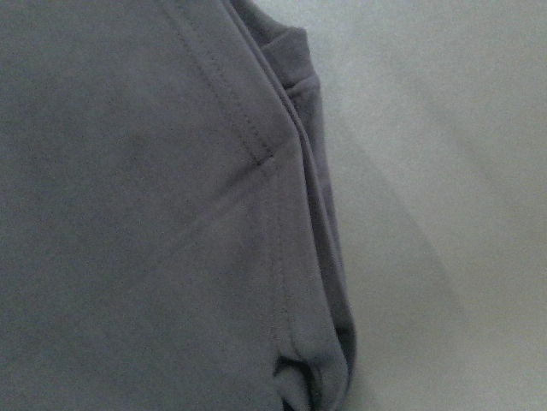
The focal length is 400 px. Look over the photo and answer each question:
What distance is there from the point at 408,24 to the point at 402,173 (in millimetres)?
57

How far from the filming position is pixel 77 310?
0.522 feet

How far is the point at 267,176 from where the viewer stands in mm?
153

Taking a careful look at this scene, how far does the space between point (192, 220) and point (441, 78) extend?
0.111 meters

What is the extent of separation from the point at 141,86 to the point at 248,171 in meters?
0.059

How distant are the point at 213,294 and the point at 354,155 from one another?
3.00 inches

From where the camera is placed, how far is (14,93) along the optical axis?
17.1 centimetres

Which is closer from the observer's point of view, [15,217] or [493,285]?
[493,285]

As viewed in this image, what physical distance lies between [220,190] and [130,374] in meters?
0.079

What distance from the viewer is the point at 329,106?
15.3cm

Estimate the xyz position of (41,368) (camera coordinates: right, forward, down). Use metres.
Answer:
(-0.092, 0.155, 0.065)

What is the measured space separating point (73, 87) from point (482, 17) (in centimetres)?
16.7

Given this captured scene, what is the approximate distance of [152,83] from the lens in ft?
0.539

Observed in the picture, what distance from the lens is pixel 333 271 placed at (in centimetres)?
14.9

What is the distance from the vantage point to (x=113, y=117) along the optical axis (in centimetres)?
16.7

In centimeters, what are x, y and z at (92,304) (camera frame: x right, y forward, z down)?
(-7.3, 15.9, 4.0)

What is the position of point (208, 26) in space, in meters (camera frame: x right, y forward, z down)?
(-0.027, 0.158, -0.071)

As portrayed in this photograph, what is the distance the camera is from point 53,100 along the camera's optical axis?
170 mm

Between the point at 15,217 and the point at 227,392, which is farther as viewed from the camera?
the point at 15,217

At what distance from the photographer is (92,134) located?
16.9cm
